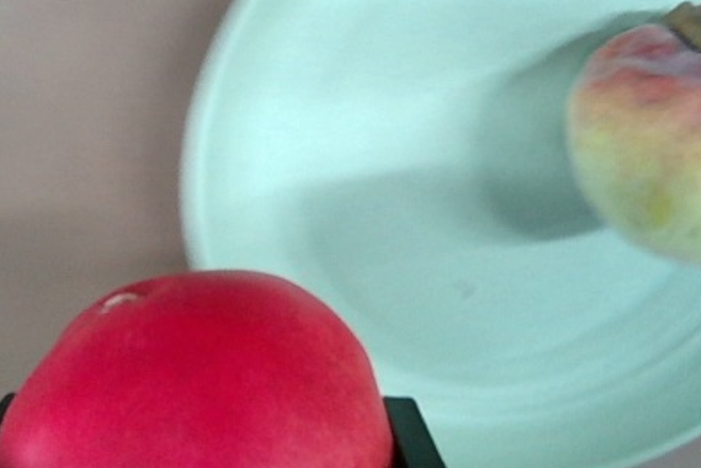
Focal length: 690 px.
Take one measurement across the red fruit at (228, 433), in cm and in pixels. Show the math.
Actual size ≈ 6.9 cm
Edges: (0, 433), (390, 433)
Size in pixels = 390 - 0 = 390 px
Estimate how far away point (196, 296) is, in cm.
12.8
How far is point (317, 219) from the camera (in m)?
0.241
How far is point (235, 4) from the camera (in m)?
0.223
